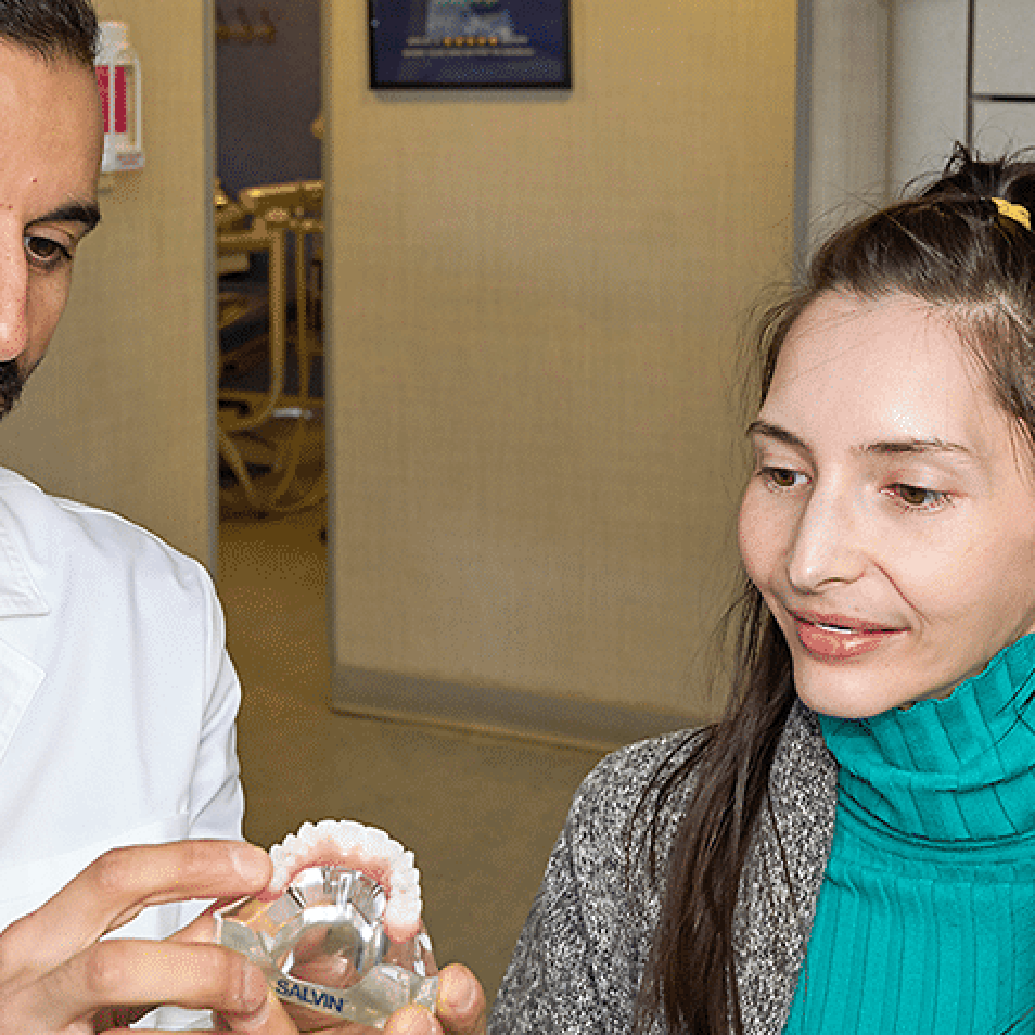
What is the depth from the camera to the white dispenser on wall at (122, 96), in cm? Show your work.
Edge pixels: (115, 20), (123, 171)
Real size across the line of sight ≈ 22.1 cm
Size in the image = √((123 - 115)² + (171 - 20)²) = 151 px
Focal length ≈ 2210 px
Distance = focal length · real size / size in the image = 2210 · 22.1 / 151 = 323.5 cm
